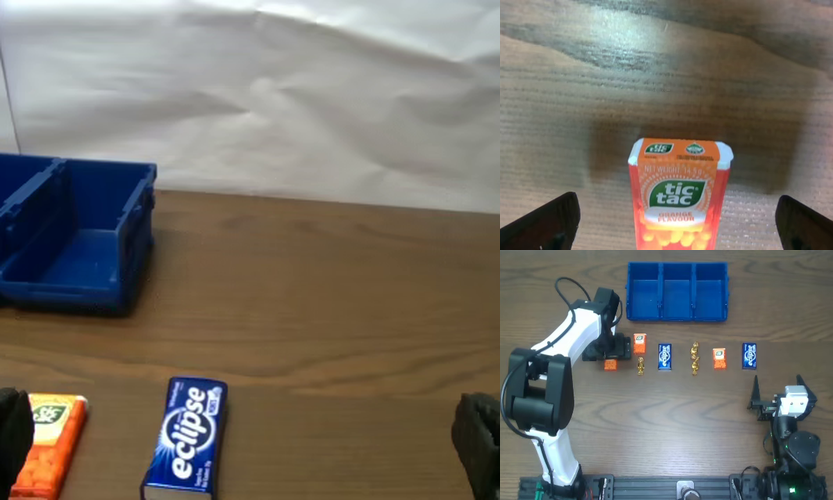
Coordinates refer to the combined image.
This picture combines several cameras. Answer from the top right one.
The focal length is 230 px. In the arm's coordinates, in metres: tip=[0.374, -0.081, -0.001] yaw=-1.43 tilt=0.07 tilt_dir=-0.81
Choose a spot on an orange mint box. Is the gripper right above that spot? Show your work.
Orange mint box: pixel (681, 198)
Spot straight below the gripper: (673, 208)
Gap right in the image ≈ 0.003 m
Gap up in the image ≈ 0.010 m
Image right, in the arm's axes = (cos(yaw), sin(yaw)) = (cos(-1.43), sin(-1.43)) = (0.140, -0.990)
Image up, in the arm's axes = (-sin(yaw), cos(yaw)) = (0.990, 0.140)
Move = gap right · image right + gap up · image up = 0.003 · (0.140, -0.990) + 0.010 · (0.990, 0.140) = (0.010, -0.002) m
New position = tip + move = (0.374, -0.081) + (0.010, -0.002) = (0.384, -0.083) m
Distance to move = √(0.010² + (-0.002)²) = 0.010 m
Lined up (within 0.02 m)? 0.010 < 0.02, so yes
